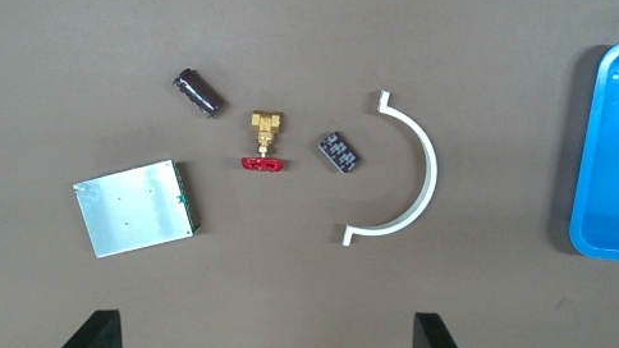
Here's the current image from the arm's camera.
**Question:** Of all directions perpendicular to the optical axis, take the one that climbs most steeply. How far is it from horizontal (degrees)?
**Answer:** About 11 degrees

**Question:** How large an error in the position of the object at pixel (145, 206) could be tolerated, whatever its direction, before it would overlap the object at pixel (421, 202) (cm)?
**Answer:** About 18.3 centimetres

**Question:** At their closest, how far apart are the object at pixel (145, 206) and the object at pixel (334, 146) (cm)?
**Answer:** About 17.4 centimetres

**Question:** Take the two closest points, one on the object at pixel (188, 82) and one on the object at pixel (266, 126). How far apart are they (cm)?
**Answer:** About 3.8 centimetres

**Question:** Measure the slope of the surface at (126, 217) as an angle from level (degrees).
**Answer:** About 1 degree

